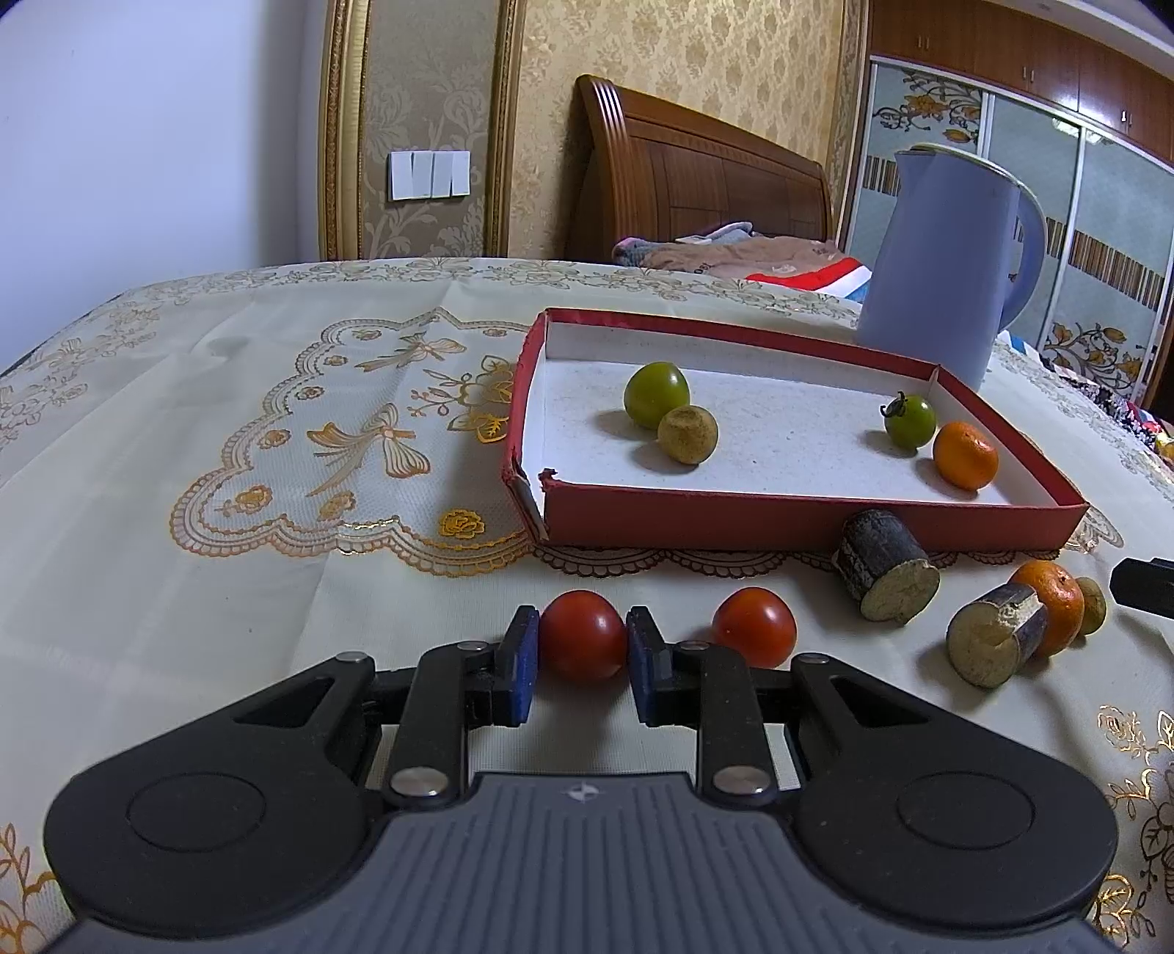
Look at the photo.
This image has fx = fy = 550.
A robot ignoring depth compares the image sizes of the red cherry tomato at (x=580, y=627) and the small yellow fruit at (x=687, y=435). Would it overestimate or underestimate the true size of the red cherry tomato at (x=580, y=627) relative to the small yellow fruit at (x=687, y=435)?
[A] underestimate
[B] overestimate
[B]
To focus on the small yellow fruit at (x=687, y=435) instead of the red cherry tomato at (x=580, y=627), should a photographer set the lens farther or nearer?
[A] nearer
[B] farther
[B]
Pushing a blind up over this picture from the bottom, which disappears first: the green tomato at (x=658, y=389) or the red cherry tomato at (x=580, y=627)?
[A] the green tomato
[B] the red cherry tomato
[B]
